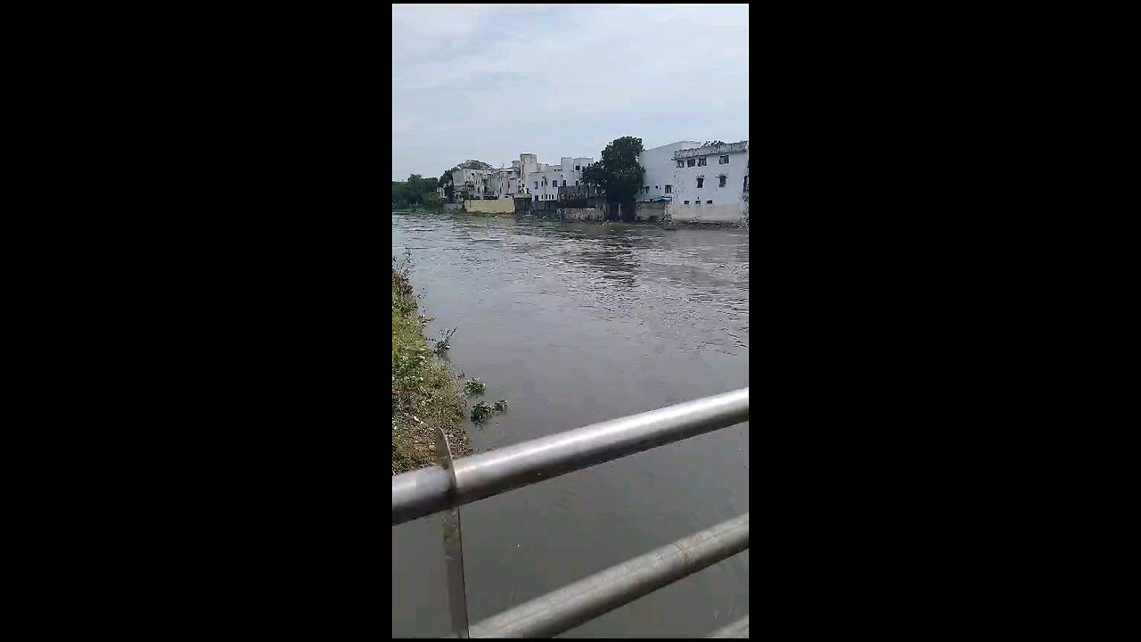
I need the width of the steel railing pipe located at (561, 452). 2.1 in
